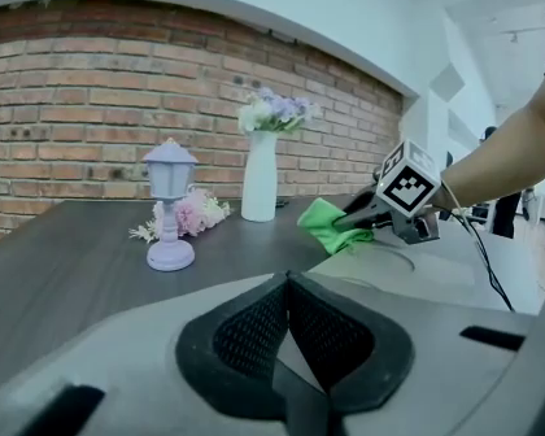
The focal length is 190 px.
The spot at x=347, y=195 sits 38.2 in from the camera.
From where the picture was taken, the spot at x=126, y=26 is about 14.2 in away.
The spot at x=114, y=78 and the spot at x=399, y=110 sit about 59.7 in from each other.
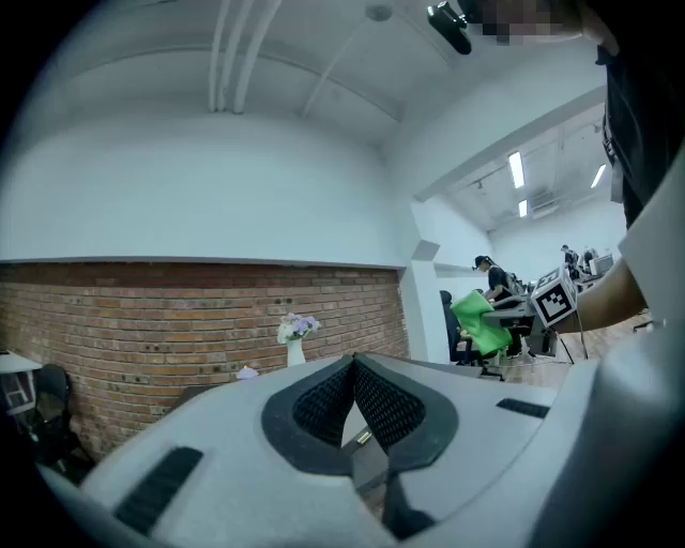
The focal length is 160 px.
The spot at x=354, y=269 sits 51.9 in from the camera.
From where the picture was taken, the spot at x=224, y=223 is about 29.4 in away.
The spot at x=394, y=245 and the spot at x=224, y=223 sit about 52.0 in from each other.
